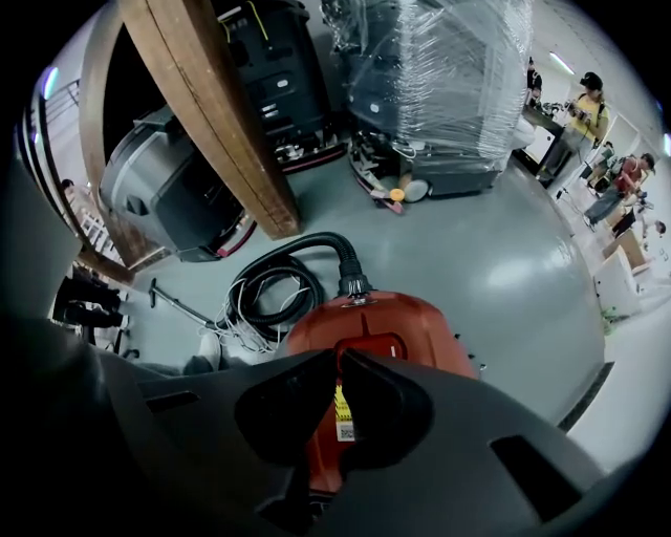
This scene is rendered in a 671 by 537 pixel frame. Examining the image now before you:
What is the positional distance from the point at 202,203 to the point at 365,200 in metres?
0.78

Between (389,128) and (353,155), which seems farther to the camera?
(353,155)

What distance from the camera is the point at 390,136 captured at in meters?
0.51

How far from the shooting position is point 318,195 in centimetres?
86.8

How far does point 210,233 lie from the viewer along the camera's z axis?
0.62 meters

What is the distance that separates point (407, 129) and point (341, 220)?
1.597 ft

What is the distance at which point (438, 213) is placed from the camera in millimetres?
718

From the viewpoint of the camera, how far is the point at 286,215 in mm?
639

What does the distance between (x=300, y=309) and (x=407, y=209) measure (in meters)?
0.70

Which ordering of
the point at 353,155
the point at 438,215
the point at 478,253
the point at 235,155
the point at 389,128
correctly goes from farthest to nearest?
the point at 353,155
the point at 438,215
the point at 478,253
the point at 389,128
the point at 235,155

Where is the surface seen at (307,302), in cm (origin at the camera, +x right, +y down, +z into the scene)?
(-11.9, 12.3, 58.6)

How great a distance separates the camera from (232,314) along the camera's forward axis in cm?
56.6

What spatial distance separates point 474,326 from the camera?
0.51 meters

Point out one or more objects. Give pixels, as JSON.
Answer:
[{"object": "wooden beam", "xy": [211, 115]}, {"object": "film-wrapped pallet", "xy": [451, 85]}, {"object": "yellow label", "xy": [342, 402]}]

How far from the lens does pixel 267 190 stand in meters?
0.51

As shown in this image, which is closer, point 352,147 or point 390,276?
point 390,276

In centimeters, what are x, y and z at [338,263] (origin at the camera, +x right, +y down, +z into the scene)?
(-0.5, -2.6, 66.9)

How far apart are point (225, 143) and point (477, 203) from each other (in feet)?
3.94
